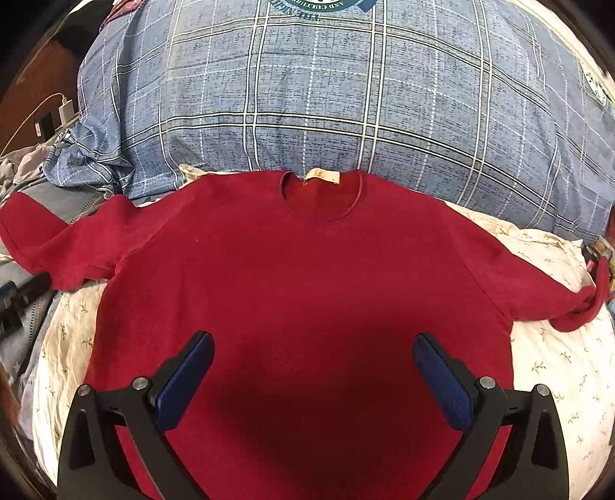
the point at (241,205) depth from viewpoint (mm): 244
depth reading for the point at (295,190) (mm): 271
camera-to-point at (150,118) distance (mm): 254
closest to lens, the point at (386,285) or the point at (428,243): point at (386,285)
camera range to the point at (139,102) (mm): 244
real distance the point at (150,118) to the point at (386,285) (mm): 401
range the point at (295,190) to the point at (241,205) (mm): 67
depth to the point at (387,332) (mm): 155
